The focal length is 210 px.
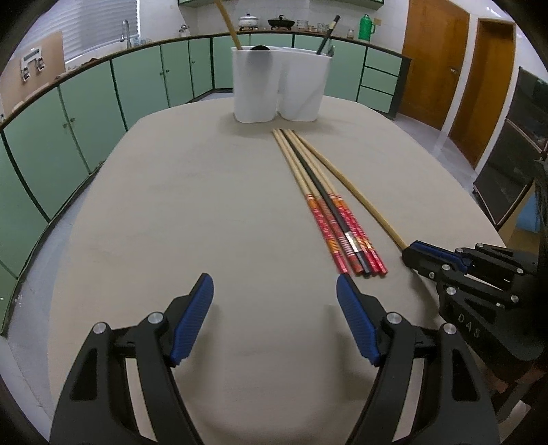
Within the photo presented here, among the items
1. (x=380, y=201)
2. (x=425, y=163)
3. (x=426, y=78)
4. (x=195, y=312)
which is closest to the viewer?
(x=195, y=312)

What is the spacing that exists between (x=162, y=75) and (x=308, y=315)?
6.431 ft

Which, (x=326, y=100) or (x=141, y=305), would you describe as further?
(x=326, y=100)

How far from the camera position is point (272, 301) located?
13.2cm

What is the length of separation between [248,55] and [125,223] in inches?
9.71

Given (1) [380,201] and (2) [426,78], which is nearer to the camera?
(1) [380,201]

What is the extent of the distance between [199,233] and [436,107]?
3227 mm

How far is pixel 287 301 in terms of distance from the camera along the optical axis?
0.132 meters

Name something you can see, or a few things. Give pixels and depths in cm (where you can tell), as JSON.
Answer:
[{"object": "green flask", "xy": [366, 27]}, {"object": "white two-compartment holder", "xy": [281, 83], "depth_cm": 26.1}]

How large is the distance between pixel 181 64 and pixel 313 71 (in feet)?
6.352

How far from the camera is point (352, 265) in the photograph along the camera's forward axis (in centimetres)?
14.9

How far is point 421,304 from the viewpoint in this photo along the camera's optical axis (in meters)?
0.128

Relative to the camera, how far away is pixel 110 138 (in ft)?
3.413

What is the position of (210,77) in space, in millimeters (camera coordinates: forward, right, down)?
(1943, -755, -1718)

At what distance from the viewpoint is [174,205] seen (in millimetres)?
184

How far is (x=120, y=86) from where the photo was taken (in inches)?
36.08

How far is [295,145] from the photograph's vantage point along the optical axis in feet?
0.834

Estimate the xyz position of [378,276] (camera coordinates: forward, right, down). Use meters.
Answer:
(0.145, 0.079, 0.040)
